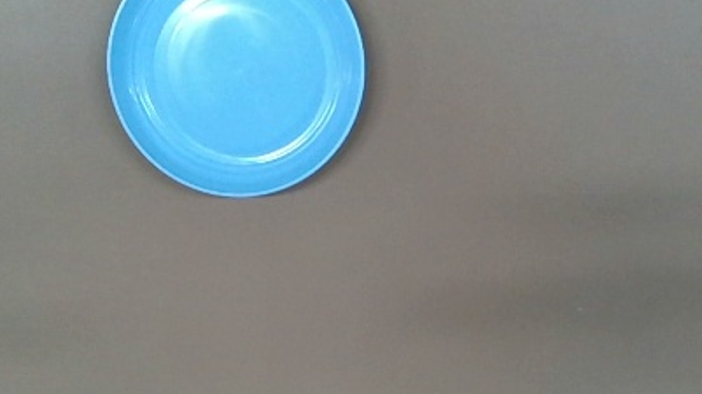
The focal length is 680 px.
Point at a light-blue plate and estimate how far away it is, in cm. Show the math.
Location: (235, 42)
Opposite edges: (117, 105), (356, 25)
Apparent span = sqrt((356 - 117)**2 + (105 - 25)**2) = 252 px
Physical span ~ 19.8 cm
Distance from the camera = focal length * physical span / apparent span = 680 * 19.8 / 252 = 53.4 cm
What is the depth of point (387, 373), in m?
0.608
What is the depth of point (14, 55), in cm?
54.4
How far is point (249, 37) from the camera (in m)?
0.533
